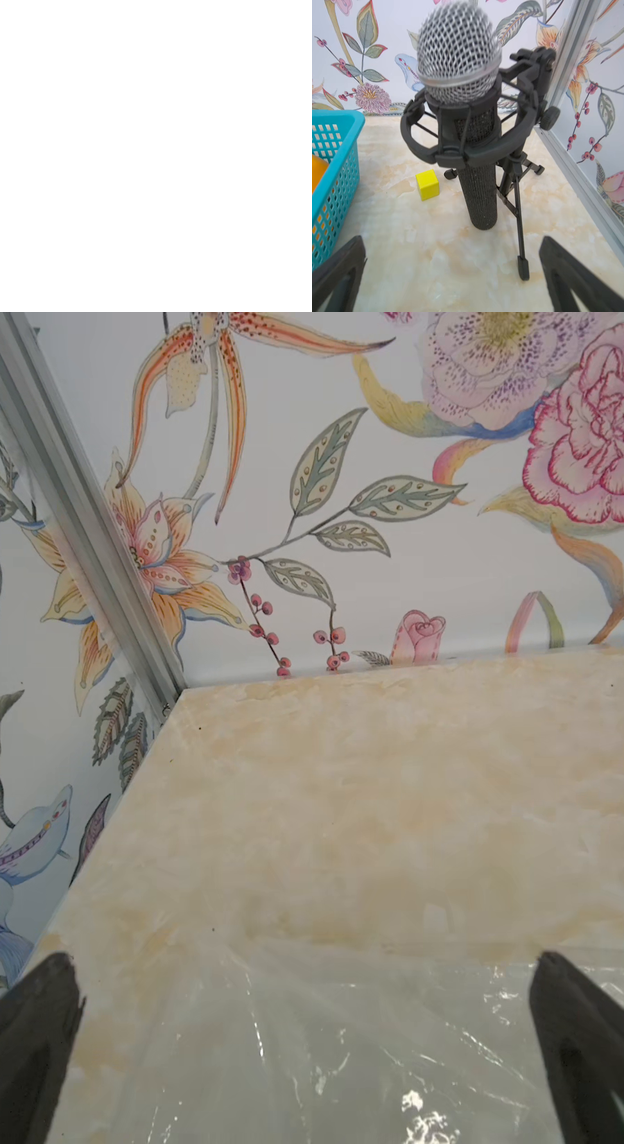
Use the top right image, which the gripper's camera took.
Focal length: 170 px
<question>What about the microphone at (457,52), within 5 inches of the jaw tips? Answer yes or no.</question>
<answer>yes</answer>
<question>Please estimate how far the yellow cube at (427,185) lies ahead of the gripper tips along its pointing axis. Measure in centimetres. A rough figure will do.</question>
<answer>~15 centimetres</answer>
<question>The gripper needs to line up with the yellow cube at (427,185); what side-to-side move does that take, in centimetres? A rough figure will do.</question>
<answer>4 centimetres to the left</answer>
